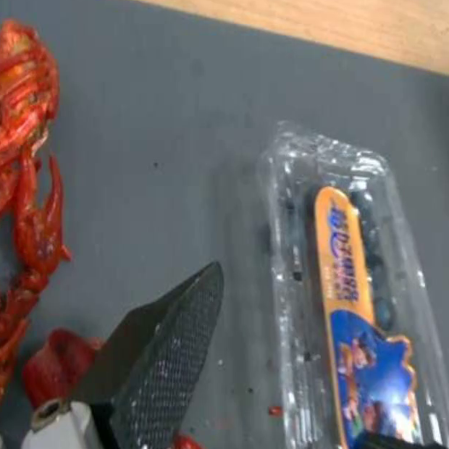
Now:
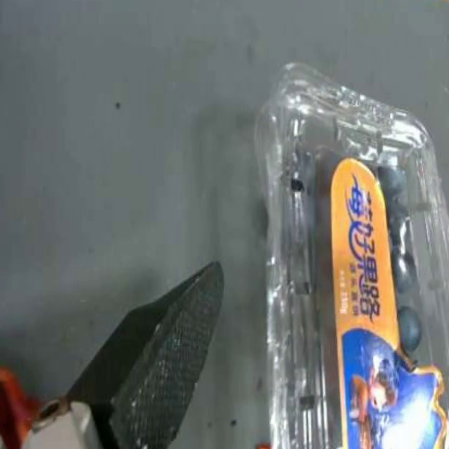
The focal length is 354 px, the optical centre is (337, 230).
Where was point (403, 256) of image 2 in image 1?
[374, 257]
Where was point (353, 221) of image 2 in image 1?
[333, 232]
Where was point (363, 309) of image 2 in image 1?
[345, 295]
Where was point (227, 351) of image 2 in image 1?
[243, 337]
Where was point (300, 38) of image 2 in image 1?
[286, 105]
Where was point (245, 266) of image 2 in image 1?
[253, 275]
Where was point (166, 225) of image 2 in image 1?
[194, 247]
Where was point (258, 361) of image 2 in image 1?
[268, 346]
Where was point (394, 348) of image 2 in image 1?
[371, 324]
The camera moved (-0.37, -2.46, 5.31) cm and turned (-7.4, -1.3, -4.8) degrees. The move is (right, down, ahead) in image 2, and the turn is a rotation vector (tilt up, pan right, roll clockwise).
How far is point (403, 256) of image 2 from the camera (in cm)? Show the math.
Same point in image 1: (374, 257)
Lens distortion: small, but non-square pixels can throw off triangulation
Estimated depth ≈ 19.0 cm
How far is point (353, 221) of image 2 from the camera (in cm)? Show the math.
Same point in image 1: (333, 232)
Lens distortion: small
Corrected for the turn = (333, 232) rotated by (7.4, 1.3, 4.8) degrees = (343, 186)
Shift in y = 186 − 221 = -35 px
Pixels from centre = 186 − 230 = -44 px
Depth = (focal length × move down − pixels from centre × move ahead) / shift = (354 × (-2.46) − (-44) × 5.31) / (-35) = (-870.84 − (-233.64)) / (-35) = -637.2 / (-35) = 18.2 cm
